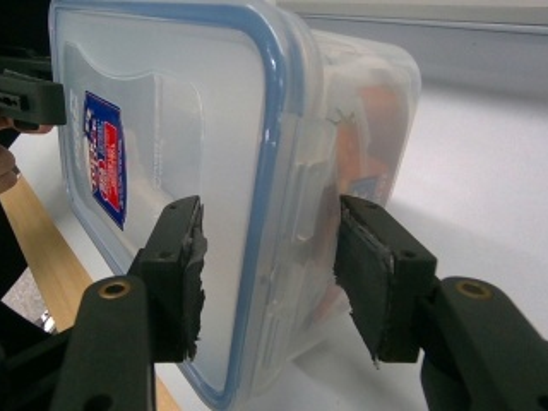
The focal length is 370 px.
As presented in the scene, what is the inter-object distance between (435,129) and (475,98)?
23 mm

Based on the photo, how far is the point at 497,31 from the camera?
19.9 centimetres

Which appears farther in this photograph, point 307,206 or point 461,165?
point 461,165

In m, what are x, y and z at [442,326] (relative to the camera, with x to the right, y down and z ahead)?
(0.029, 0.021, 0.068)

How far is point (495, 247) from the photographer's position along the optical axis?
0.509 ft

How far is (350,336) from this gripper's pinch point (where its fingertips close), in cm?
7.9

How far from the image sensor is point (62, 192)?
1.091ft

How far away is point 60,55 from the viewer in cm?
19.9

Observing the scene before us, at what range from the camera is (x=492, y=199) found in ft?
0.54

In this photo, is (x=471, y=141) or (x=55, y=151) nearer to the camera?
(x=471, y=141)

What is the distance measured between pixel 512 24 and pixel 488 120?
5.2 centimetres

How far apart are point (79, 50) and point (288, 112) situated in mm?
163

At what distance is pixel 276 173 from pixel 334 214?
32mm

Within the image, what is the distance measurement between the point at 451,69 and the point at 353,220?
150mm

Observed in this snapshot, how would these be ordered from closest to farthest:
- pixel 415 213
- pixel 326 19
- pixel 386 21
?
pixel 415 213, pixel 386 21, pixel 326 19

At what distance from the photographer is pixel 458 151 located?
181 mm

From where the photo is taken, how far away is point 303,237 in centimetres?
9.3

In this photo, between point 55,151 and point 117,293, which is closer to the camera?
point 117,293

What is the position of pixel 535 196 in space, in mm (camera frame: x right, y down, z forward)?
(103, -4, 157)

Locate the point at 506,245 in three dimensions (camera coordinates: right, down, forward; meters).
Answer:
(0.090, 0.016, 0.154)

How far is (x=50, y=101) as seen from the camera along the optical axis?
193mm

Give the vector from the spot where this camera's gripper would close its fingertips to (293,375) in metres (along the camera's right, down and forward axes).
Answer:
(0.011, 0.069, 0.053)

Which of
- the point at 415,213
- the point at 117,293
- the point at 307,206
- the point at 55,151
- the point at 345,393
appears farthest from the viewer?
the point at 55,151

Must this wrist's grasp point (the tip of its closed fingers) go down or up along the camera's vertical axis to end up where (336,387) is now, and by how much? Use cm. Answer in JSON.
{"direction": "down", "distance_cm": 6.9}

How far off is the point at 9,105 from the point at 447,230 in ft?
0.76

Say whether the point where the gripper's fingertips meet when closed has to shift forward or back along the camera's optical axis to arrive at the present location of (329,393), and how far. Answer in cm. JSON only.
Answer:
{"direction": "forward", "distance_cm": 4.4}

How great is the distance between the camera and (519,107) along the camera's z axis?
17.7 cm
